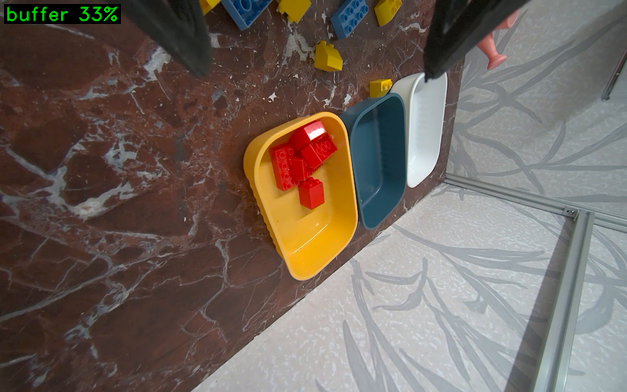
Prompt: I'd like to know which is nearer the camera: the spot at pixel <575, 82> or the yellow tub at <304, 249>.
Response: The yellow tub at <304, 249>.

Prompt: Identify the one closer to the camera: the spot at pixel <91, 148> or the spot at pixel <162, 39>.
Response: The spot at pixel <162, 39>.

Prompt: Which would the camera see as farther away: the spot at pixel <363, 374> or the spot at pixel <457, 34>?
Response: The spot at pixel <363, 374>.

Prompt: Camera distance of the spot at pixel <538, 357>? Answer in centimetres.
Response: 38.8 centimeters.

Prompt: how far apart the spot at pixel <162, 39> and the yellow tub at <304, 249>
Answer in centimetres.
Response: 39.1 centimeters.

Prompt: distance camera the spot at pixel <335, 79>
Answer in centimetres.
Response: 38.3 centimeters.

